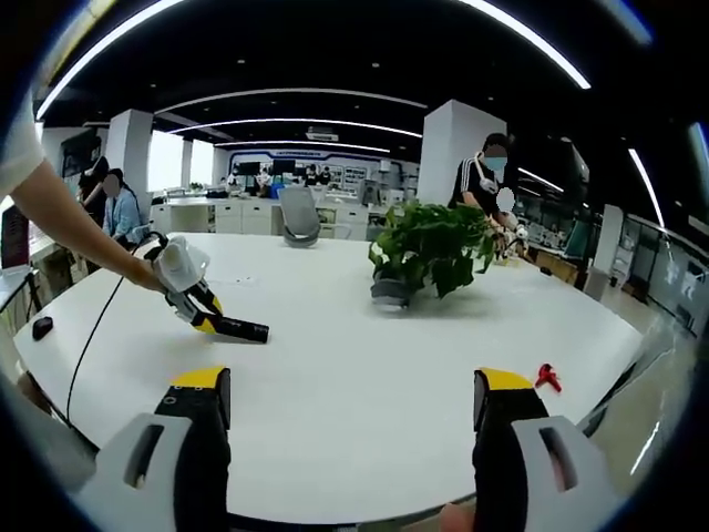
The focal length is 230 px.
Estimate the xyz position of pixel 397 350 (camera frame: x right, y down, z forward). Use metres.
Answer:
(0.087, 0.168, 0.438)

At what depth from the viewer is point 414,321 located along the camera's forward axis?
547 millimetres

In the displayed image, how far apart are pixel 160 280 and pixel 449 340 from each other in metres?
0.575

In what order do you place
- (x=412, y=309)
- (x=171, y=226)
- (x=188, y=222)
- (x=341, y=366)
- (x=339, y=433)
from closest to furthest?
(x=339, y=433) → (x=341, y=366) → (x=412, y=309) → (x=171, y=226) → (x=188, y=222)

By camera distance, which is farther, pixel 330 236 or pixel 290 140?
pixel 290 140

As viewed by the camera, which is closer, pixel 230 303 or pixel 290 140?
pixel 230 303

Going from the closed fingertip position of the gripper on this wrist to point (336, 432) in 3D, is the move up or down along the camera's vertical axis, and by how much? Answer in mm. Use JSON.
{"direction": "down", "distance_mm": 167}

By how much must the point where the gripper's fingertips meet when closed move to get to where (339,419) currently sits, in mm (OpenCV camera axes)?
(-30, 159, 149)

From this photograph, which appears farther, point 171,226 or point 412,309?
point 171,226

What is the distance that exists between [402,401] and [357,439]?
101mm

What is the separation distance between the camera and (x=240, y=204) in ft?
8.348

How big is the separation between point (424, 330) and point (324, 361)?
9.86 inches

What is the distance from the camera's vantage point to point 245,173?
460.8 cm

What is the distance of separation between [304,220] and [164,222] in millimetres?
2319

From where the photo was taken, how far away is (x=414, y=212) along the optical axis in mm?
603

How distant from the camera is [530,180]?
3877 mm

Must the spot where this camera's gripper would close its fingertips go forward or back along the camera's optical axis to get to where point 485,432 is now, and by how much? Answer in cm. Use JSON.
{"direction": "back", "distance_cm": 6.9}

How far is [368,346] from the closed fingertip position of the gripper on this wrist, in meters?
0.333

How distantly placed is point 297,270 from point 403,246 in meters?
0.364

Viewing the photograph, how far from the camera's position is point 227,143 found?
4.813m

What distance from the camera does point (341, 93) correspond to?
285.6 cm

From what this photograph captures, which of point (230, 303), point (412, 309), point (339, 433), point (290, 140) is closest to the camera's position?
point (339, 433)

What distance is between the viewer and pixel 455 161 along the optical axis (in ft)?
7.992

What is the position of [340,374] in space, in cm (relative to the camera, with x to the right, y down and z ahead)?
(-2.1, 18.2, 36.5)

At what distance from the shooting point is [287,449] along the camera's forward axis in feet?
0.710

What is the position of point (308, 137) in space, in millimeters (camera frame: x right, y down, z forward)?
(-1031, -2958, 4753)

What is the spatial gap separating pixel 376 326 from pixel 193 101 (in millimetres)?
4606
